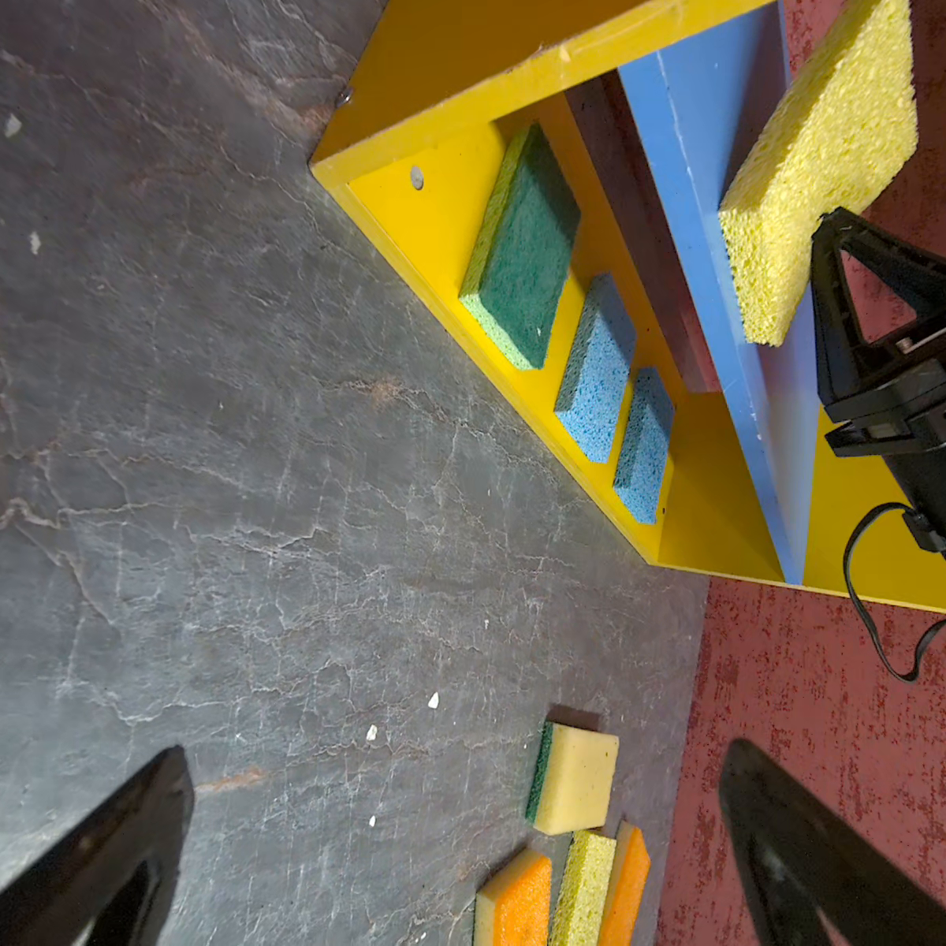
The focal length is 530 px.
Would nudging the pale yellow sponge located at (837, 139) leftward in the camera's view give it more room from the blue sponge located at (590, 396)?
no
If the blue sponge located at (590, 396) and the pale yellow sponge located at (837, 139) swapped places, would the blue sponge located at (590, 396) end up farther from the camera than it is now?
no
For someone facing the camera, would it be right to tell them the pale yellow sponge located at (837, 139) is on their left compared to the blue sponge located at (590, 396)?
yes
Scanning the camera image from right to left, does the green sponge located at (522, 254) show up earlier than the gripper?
yes
